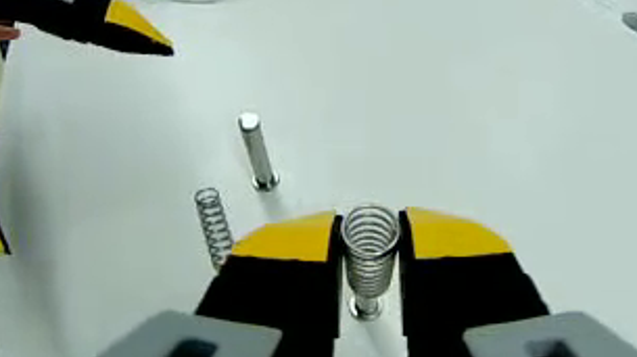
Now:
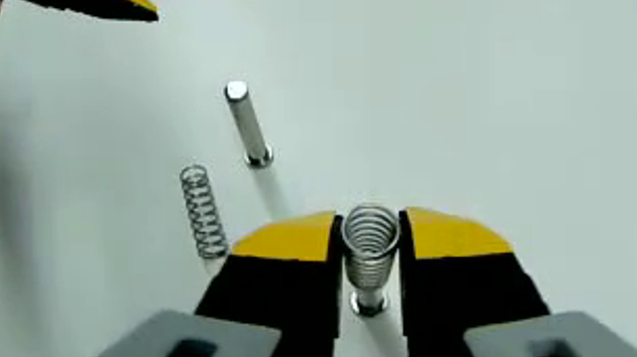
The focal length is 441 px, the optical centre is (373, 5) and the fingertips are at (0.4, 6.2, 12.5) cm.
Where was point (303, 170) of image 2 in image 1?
[307, 191]
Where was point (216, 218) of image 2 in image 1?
[228, 234]
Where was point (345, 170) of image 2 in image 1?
[344, 191]
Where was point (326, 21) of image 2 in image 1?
[326, 59]
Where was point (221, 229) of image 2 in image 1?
[233, 244]
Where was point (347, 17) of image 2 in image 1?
[345, 55]
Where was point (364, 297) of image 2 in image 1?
[363, 303]
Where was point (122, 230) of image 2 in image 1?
[139, 246]
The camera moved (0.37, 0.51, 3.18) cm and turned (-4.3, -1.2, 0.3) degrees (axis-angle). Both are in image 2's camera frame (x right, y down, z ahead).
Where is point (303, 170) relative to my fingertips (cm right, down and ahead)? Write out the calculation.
In image 1: (307, 191)
Lens distortion: too large to triangulate
Estimated depth ≈ 22.7 cm
Right of the camera ≈ -3.8 cm
Down from the camera ≈ 9.0 cm
Offset = (right, down, depth) − fingertips = (-3.8, 9.0, 22.7) − (0.4, 6.2, 12.5) = (-4.2, 2.8, 10.2) cm
Between the fingers? no
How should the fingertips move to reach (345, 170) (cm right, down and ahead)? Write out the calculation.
In image 1: (344, 191)
Lens distortion: too large to triangulate
Estimated depth ≈ 22.7 cm
Right of the camera ≈ -1.5 cm
Down from the camera ≈ 8.9 cm
Offset = (right, down, depth) − fingertips = (-1.5, 8.9, 22.7) − (0.4, 6.2, 12.5) = (-1.9, 2.7, 10.2) cm
Between the fingers? no
